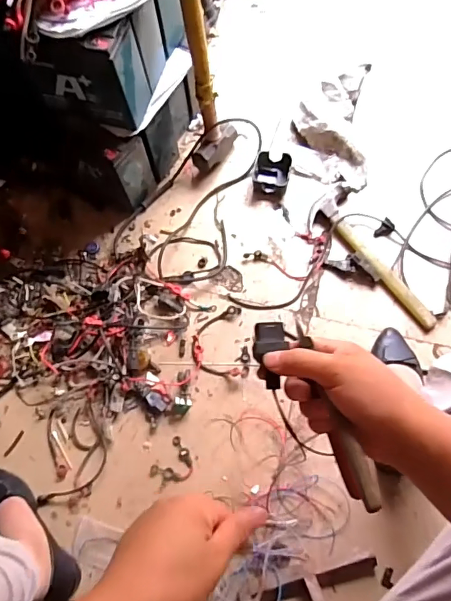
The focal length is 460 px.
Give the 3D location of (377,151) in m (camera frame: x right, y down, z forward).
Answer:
(0.312, -0.306, 0.956)

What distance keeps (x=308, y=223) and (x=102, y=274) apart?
0.413m

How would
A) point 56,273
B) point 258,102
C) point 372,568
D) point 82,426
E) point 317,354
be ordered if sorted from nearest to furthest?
point 317,354
point 372,568
point 82,426
point 56,273
point 258,102

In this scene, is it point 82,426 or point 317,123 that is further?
point 317,123

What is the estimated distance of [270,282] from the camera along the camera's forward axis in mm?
887

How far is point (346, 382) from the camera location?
32.9 cm

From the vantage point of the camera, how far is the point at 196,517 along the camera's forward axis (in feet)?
1.123

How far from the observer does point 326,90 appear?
98.1 cm

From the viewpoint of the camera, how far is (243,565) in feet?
2.368

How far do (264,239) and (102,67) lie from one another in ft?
1.352

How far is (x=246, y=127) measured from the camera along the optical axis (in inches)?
39.55

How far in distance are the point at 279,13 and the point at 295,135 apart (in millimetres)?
381

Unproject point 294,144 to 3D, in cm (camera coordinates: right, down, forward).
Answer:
(14.3, -32.4, 96.9)

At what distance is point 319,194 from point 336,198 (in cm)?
3.3

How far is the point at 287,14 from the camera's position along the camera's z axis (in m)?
1.142

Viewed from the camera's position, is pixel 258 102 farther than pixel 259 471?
Yes

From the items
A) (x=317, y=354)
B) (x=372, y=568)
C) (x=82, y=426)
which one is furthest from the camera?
(x=82, y=426)

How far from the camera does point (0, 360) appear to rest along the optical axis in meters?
0.854

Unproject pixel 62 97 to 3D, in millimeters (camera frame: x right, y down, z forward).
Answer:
(-269, -336, 768)

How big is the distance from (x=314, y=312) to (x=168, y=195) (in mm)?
384

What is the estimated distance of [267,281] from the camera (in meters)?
0.888

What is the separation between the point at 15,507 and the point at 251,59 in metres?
1.036
